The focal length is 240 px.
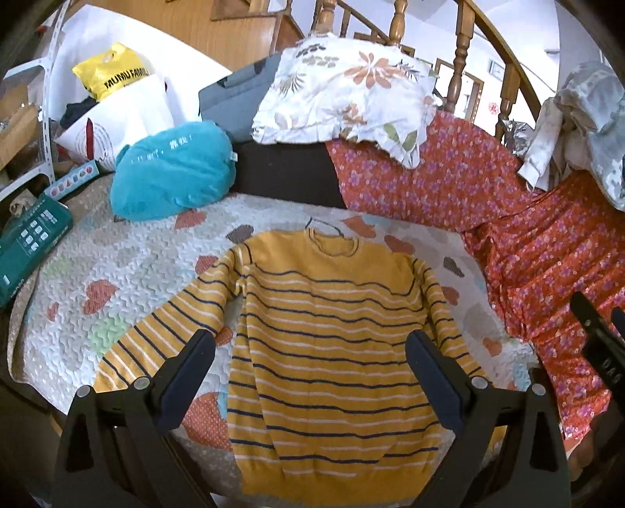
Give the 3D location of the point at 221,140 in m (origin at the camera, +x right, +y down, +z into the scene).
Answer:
(-0.247, -0.337, 0.566)

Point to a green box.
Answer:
(27,242)

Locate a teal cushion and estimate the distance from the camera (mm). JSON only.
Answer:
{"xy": [172, 172], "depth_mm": 509}

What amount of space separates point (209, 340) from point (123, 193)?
1.996 feet

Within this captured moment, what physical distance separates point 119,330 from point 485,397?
47.0cm

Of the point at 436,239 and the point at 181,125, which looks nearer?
the point at 181,125

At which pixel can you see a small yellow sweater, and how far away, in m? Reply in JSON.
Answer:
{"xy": [324, 332], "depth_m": 0.382}

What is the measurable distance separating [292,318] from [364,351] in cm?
13.1

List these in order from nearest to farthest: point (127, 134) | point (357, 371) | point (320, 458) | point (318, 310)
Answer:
point (320, 458), point (357, 371), point (318, 310), point (127, 134)

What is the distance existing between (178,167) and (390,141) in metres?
0.535

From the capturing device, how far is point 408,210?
715 mm

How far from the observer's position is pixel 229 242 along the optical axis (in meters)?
0.542

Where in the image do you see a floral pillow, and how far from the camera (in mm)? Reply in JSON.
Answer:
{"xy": [344, 94], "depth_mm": 491}

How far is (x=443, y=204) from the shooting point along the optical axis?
0.678 meters

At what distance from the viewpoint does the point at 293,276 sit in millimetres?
457

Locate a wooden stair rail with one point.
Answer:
(461, 51)

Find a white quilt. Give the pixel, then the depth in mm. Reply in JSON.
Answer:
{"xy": [129, 266], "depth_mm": 417}

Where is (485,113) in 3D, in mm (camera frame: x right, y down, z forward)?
(3011, -2572, 2703)

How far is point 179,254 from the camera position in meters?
0.483

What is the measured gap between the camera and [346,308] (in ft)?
1.377

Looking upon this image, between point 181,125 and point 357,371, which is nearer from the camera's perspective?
point 357,371

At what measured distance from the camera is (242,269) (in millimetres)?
460

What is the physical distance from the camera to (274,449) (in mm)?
233
